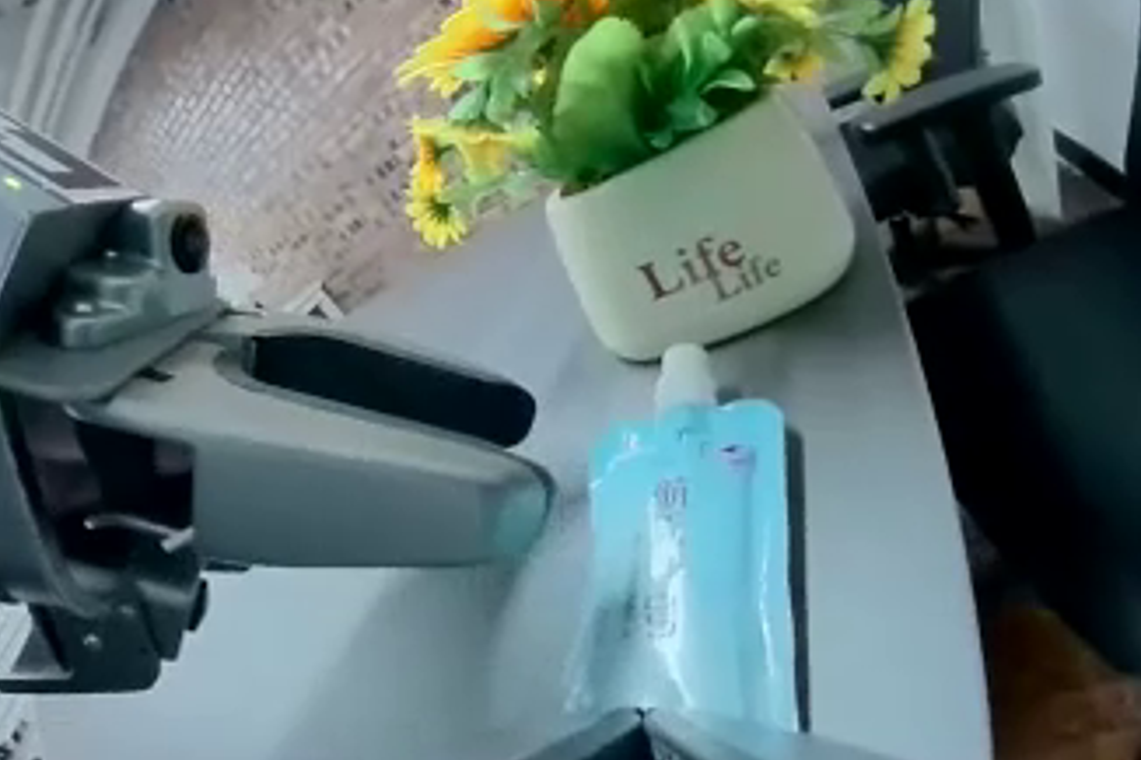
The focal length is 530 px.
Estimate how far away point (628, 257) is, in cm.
19.6
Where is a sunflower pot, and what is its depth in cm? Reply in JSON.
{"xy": [708, 260], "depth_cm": 19.1}
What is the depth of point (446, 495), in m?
0.109
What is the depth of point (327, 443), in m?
0.098
